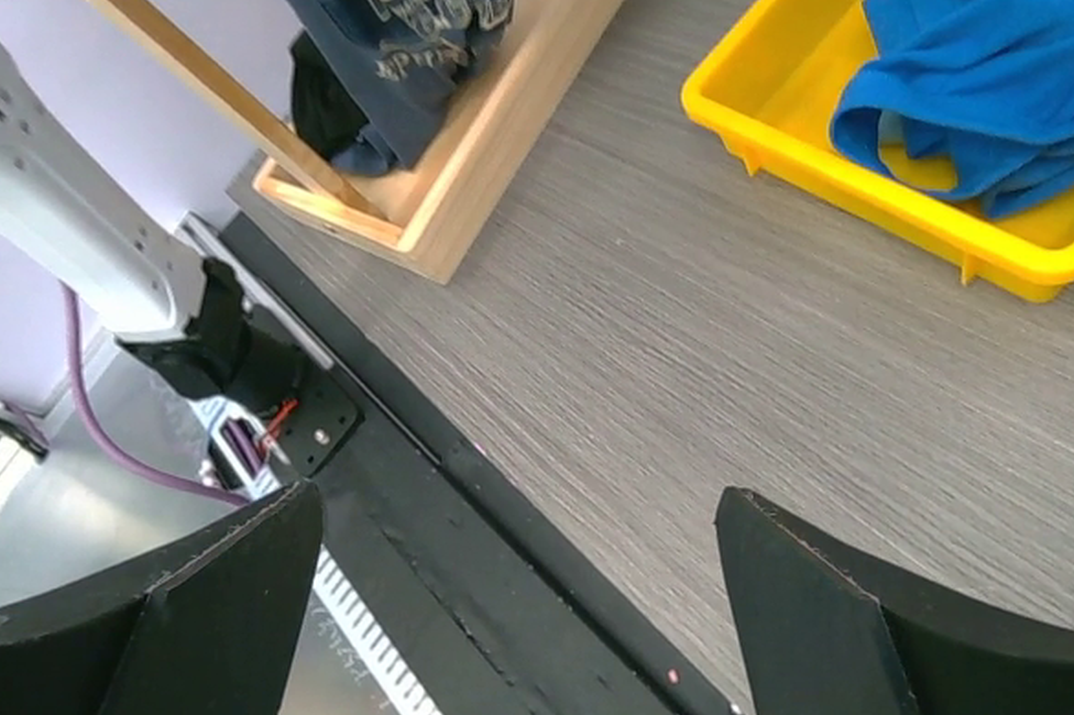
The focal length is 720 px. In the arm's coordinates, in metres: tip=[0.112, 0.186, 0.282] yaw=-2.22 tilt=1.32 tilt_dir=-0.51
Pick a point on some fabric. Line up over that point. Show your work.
Fabric: at (988, 77)
Going straight down, the gripper lands at: (775, 632)
Gap right in the image ≈ 0.144 m
Gap up in the image ≈ 0.236 m
Image right, in the arm's axes = (cos(yaw), sin(yaw)) = (cos(-2.22), sin(-2.22)) = (-0.605, -0.797)
Image up, in the arm's axes = (-sin(yaw), cos(yaw)) = (0.797, -0.605)
Move = gap right * image right + gap up * image up = 0.144 * (-0.605, -0.797) + 0.236 * (0.797, -0.605) = (0.101, -0.258) m
New position = tip + move = (0.112, 0.186) + (0.101, -0.258) = (0.213, -0.072) m
Length of the move = sqrt(0.101^2 + (-0.258)^2) = 0.277 m
Lined up to begin with (within 0.02 m)? 0.277 >= 0.02, so no
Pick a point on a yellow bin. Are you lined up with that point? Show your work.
Yellow bin: at (768, 90)
Going straight down, the gripper lands at: (775, 632)
Gap right in the image ≈ 0.042 m
Gap up in the image ≈ 0.343 m
Image right, in the arm's axes = (cos(yaw), sin(yaw)) = (cos(-2.22), sin(-2.22)) = (-0.605, -0.797)
Image up, in the arm's axes = (-sin(yaw), cos(yaw)) = (0.797, -0.605)
Move = gap right * image right + gap up * image up = 0.042 * (-0.605, -0.797) + 0.343 * (0.797, -0.605) = (0.248, -0.241) m
New position = tip + move = (0.112, 0.186) + (0.248, -0.241) = (0.360, -0.055) m
Length of the move = sqrt(0.248^2 + (-0.241)^2) = 0.346 m
Lined up (within 0.02 m)? 0.346 >= 0.02, so no
